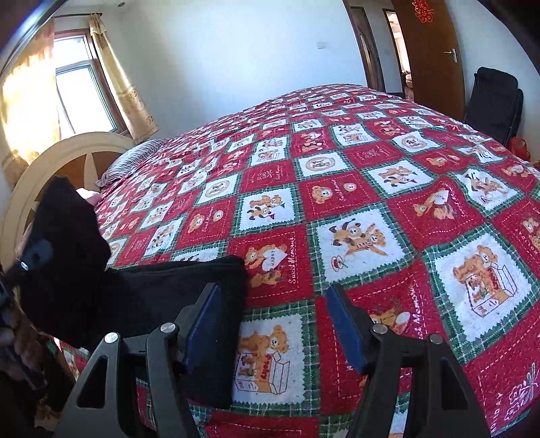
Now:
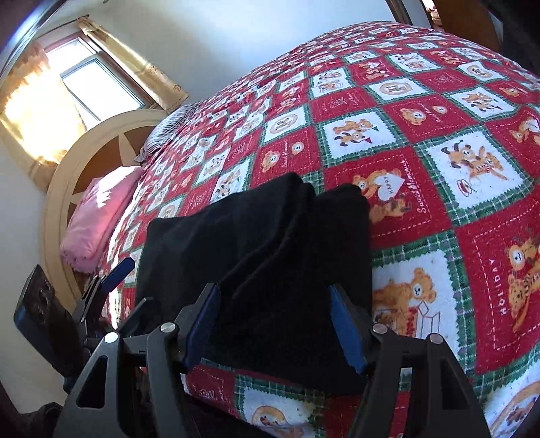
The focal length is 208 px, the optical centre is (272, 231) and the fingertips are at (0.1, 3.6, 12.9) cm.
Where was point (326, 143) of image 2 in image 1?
[239, 214]
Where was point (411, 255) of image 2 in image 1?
[274, 315]
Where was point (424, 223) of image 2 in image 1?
[291, 292]
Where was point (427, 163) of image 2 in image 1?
[311, 241]
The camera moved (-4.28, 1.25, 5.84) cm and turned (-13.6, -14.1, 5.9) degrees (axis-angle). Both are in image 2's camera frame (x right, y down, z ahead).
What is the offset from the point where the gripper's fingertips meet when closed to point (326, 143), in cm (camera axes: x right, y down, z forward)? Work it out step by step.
Match in image 1: (239, 214)
Lens distortion: too large to triangulate
Estimated depth ≈ 22.0 cm
Right of the camera ≈ 6.2 cm
Down from the camera ≈ -10.3 cm
From the fingertips = (right, down, depth) − fingertips = (6.2, -10.3, 22.0) − (0.1, 3.6, 12.9) = (6.1, -13.9, 9.1) cm
Between the fingers? no
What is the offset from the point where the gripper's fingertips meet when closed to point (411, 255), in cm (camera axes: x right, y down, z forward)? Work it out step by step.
Match in image 1: (274, 315)
Lens distortion: too large to triangulate
Estimated depth ≈ 11.4 cm
Right of the camera ≈ 9.2 cm
Down from the camera ≈ 1.5 cm
From the fingertips = (right, down, depth) − fingertips = (9.2, 1.5, 11.4) − (0.1, 3.6, 12.9) = (9.1, -2.1, -1.5) cm
Between the fingers? no
